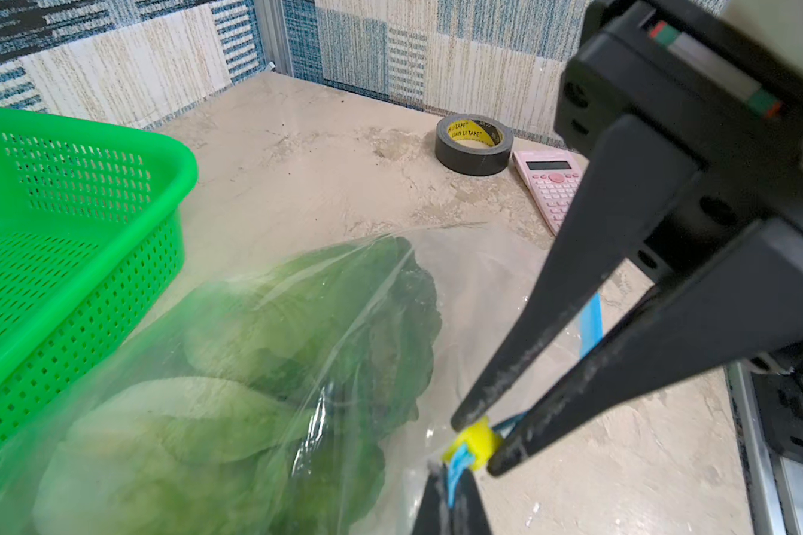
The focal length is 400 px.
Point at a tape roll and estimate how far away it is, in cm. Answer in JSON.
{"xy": [485, 160], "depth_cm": 51.5}
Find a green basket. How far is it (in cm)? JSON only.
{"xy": [42, 245], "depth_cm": 36.7}
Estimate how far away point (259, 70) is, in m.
0.705
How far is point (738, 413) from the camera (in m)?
0.326
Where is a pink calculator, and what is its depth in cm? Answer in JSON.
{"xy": [549, 168], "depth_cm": 54.5}
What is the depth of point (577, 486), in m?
0.275
